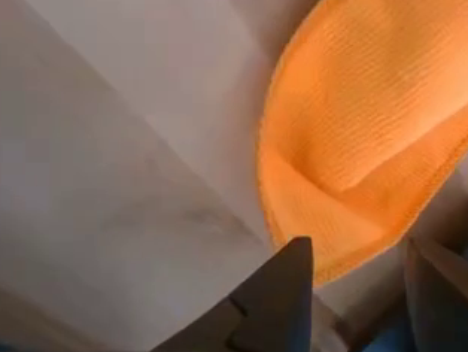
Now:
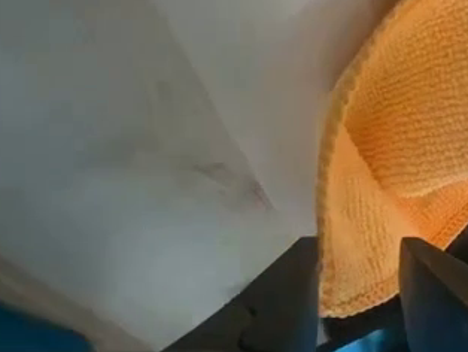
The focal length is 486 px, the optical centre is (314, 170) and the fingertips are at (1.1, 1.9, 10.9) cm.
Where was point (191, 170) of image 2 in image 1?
[184, 220]
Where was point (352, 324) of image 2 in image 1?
[365, 329]
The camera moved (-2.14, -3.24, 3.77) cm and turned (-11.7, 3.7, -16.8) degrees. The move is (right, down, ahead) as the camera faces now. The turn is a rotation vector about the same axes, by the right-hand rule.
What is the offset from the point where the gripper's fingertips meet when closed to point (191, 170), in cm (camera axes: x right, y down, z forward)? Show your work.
In image 1: (184, 220)
Lens distortion: small
Without the rotation = (184, 220) rotated by (11.7, -3.7, 16.8) degrees = (154, 76)
Parallax in y = 76 - 170 = -94 px
Pixels from centre = 76 - 170 = -94 px
Depth = (focal length · move down - pixels from centre · move ahead) / parallax = (486 · (-3.24) - (-94) · 3.77) / (-94) = (-1574.64 - (-354.38)) / (-94) = -1220.26 / (-94) = 13.0 cm
Right of the camera = (x - centre x) · depth / focal length = (191 - 314) · 13.0 / 486 = -3.3 cm
Down from the camera = (y - centre y) · depth / focal length = (170 - 170) · 13.0 / 486 = 0.0 cm
Offset = (right, down, depth) - fingertips = (-3.3, 0.0, 13.0) - (1.1, 1.9, 10.9) = (-4.4, -1.9, 2.1) cm
Would the fingertips close on that exact spot? no
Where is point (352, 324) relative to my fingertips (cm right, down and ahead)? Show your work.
In image 1: (365, 329)
Lens distortion: small
Without the rotation = (365, 329) rotated by (11.7, -3.7, 16.8) degrees = (300, 229)
Parallax in y = 229 - 324 = -95 px
Pixels from centre = 229 - 170 = 59 px
Depth = (focal length · move down - pixels from centre · move ahead) / parallax = (486 · (-3.24) - 59 · 3.77) / (-95) = (-1574.64 - 222.43) / (-95) = -1797.07 / (-95) = 18.9 cm
Right of the camera = (x - centre x) · depth / focal length = (352 - 314) · 18.9 / 486 = 1.5 cm
Down from the camera = (y - centre y) · depth / focal length = (324 - 170) · 18.9 / 486 = 6.0 cm
Offset = (right, down, depth) - fingertips = (1.5, 6.0, 18.9) - (1.1, 1.9, 10.9) = (0.4, 4.1, 8.0) cm
Would the fingertips close on that exact spot? no
